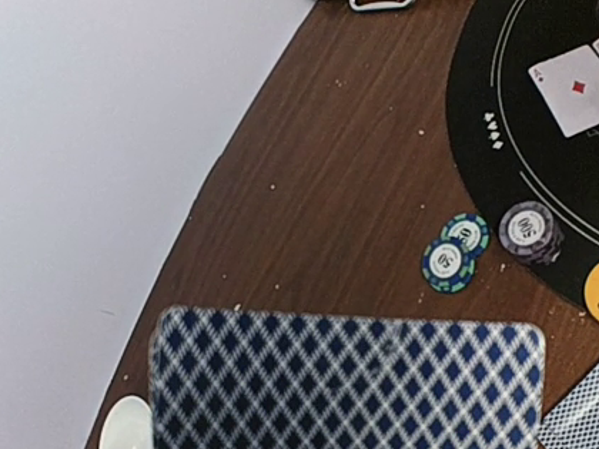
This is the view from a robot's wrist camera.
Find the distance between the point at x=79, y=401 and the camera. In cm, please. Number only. 59.0
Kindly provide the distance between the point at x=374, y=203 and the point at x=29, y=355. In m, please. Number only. 0.465
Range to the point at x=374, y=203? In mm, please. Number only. 429
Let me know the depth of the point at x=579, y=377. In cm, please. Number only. 25.7
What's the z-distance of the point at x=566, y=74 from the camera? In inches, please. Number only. 13.8
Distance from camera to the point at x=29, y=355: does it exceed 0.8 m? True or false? False.
